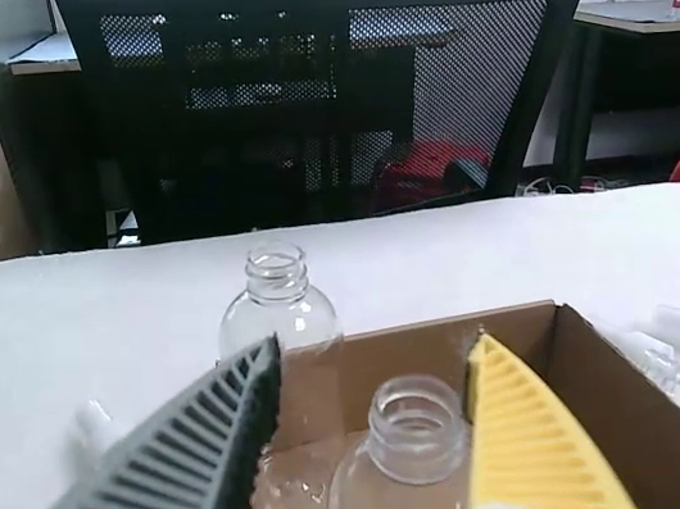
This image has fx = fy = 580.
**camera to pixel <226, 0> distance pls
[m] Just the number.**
0.50

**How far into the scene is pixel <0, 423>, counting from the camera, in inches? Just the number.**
11

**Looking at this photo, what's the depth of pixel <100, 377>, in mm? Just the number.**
303

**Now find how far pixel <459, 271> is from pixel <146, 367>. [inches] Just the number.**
8

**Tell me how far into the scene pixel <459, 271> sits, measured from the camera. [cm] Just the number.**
39

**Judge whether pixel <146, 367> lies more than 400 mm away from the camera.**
no

